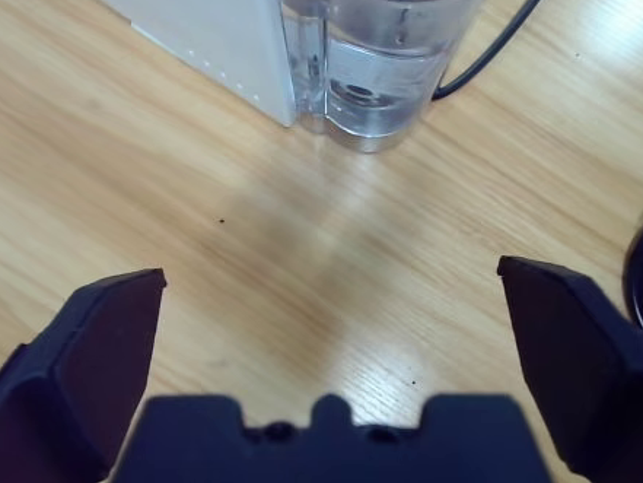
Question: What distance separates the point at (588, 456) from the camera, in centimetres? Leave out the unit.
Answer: 8

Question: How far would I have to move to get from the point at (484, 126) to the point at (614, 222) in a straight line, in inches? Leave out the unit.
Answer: 4

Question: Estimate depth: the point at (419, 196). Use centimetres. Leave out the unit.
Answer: 29

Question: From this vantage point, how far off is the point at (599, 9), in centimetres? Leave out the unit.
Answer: 30

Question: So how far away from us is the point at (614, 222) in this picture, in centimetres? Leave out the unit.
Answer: 28

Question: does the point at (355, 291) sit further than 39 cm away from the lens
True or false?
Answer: False

